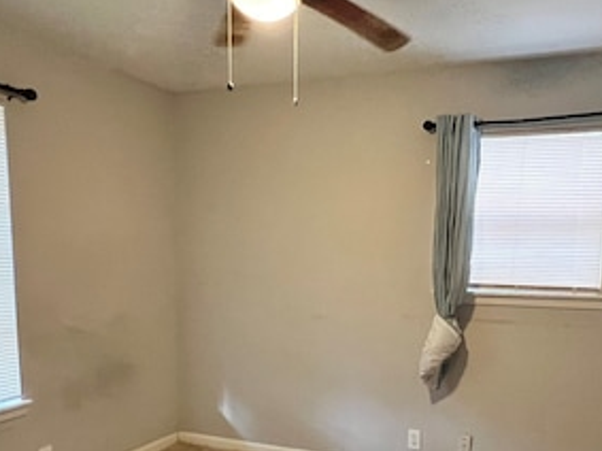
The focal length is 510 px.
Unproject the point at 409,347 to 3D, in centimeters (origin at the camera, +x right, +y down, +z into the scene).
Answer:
(70, 79, 308)

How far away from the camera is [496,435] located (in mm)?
2787

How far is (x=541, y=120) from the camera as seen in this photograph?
2.82 metres

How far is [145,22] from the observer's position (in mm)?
2770

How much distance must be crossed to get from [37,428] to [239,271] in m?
1.53

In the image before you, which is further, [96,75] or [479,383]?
[96,75]

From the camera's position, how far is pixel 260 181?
3.62 meters

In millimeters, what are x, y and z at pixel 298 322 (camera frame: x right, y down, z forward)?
(15, 689, 3448)

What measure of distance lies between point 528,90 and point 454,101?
1.35 ft

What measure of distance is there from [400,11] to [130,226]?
6.87 feet

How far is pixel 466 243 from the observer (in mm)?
2861

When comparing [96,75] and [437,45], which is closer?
[437,45]

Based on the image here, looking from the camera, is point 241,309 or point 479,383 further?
point 241,309

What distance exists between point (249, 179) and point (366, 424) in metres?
1.82

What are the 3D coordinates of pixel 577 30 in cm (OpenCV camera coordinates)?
(136, -90, 254)

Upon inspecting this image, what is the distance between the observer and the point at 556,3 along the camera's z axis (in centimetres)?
230

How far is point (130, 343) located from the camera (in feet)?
11.4

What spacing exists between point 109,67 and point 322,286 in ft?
5.94

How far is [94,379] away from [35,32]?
1898 millimetres

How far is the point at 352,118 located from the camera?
335cm

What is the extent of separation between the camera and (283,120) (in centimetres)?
357
